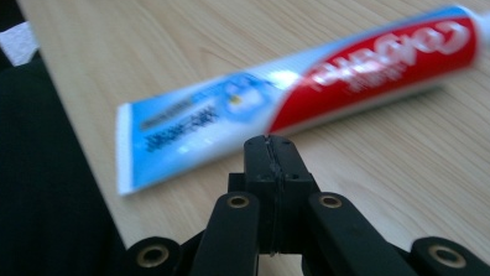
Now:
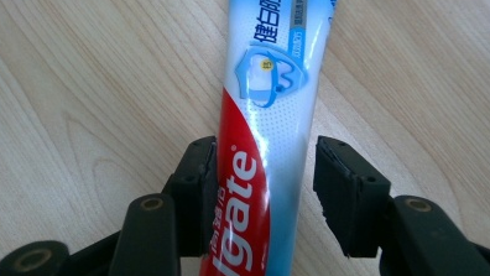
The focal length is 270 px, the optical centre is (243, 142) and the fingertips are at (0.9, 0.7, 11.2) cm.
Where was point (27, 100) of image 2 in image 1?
[175, 43]
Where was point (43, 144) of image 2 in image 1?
[183, 66]
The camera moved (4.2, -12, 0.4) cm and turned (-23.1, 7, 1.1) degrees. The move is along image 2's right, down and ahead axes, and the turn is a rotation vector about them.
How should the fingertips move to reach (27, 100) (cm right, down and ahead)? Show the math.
In image 1: (175, 43)
Lens distortion: small
Without the rotation = (175, 43) rotated by (23.1, -7, -1.1) degrees = (108, -120)
Shift in y = -120 − 100 = -220 px
Pixels from centre = -120 − 142 = -262 px
Depth = (focal length × move down − pixels from centre × move ahead) ÷ shift = (270 × (-12) − (-262) × 0.4) ÷ (-220) = (-3240 − (-104.8)) ÷ (-220) = -3135.2 ÷ (-220) = 14.3 cm
Right of the camera = (x − centre x) × depth ÷ focal length = (27 − 243) × 14.3 ÷ 270 = -11.4 cm
Down from the camera = (y − centre y) × depth ÷ focal length = (100 − 142) × 14.3 ÷ 270 = -2.2 cm
From the fingertips = (right, down, depth) − fingertips = (-11.4, -2.2, 14.3) − (0.9, 0.7, 11.2) = (-12.3, -2.9, 3.1) cm
Would closing now pinch that exact spot? no
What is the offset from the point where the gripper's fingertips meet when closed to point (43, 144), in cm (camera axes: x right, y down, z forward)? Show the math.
In image 1: (183, 66)
Lens distortion: small
Without the rotation = (183, 66) rotated by (23.1, -7, -1.1) degrees = (124, -80)
Shift in y = -80 − 144 = -224 px
Pixels from centre = -80 − 142 = -222 px
Depth = (focal length × move down − pixels from centre × move ahead) ÷ shift = (270 × (-12) − (-222) × 0.4) ÷ (-224) = (-3240 − (-88.8)) ÷ (-224) = -3151.2 ÷ (-224) = 14.1 cm
Right of the camera = (x − centre x) × depth ÷ focal length = (43 − 243) × 14.1 ÷ 270 = -10.4 cm
Down from the camera = (y − centre y) × depth ÷ focal length = (144 − 142) × 14.1 ÷ 270 = 0.1 cm
From the fingertips = (right, down, depth) − fingertips = (-10.4, 0.1, 14.1) − (0.9, 0.7, 11.2) = (-11.3, -0.6, 2.9) cm
Would closing now pinch that exact spot? no
